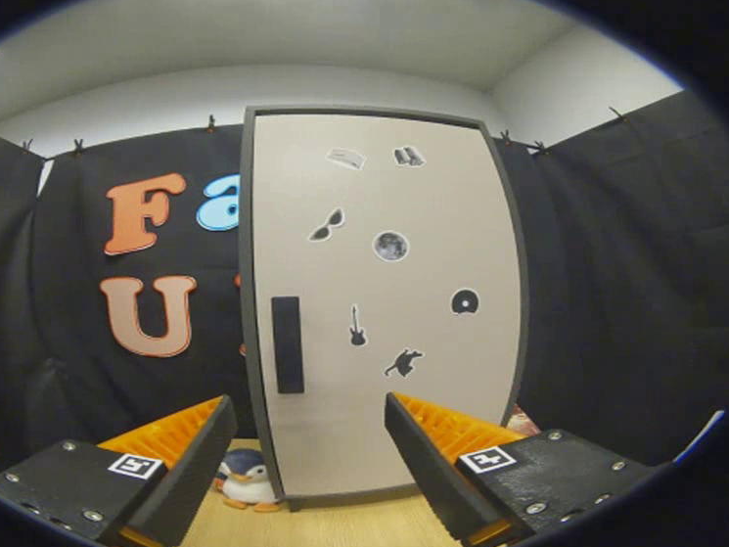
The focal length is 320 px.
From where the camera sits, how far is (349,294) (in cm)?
37.6

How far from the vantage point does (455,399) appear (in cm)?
41.3

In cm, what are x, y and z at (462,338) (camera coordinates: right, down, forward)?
(13.9, 9.9, 41.1)

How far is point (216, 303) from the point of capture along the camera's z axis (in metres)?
0.865

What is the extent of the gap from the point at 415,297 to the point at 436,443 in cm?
30.0

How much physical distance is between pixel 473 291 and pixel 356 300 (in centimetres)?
16.6

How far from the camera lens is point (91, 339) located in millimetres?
755

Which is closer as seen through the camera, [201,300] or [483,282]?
[483,282]

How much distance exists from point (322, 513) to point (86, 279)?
1100mm

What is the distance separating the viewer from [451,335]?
40.8 cm

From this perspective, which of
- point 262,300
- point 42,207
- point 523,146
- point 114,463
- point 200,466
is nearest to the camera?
point 114,463

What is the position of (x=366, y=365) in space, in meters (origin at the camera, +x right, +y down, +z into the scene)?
(0.006, 0.131, 0.380)

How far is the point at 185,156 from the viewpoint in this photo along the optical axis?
891 millimetres

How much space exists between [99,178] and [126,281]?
19.77 inches

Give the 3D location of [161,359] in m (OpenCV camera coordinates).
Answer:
(-0.642, 0.321, 0.814)

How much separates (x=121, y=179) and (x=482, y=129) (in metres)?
1.141

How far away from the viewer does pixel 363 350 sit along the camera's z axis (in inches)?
14.91

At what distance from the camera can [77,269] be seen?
0.759 meters

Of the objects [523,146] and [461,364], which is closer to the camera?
[461,364]

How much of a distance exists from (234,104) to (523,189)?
1552 mm

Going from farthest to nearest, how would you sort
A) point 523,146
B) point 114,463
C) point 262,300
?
1. point 523,146
2. point 262,300
3. point 114,463

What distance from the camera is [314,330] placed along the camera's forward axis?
36.4cm

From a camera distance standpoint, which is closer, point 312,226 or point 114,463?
point 114,463
